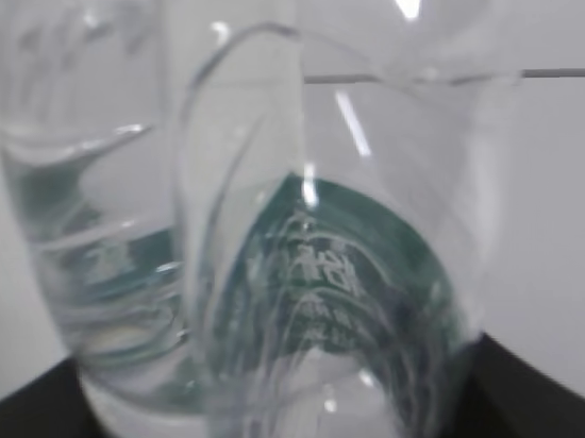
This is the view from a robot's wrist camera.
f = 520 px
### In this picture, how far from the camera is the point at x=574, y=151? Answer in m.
The depth is 0.26 meters.

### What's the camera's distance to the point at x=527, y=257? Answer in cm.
Somewhere near 26 centimeters.

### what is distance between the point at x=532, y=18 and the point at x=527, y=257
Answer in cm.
They're about 12 centimeters apart.

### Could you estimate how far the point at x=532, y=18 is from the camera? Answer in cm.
It's roughly 26 centimeters from the lens.

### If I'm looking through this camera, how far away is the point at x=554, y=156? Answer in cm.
Looks like 26 centimeters.

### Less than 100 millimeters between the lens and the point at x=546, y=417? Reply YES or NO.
YES.

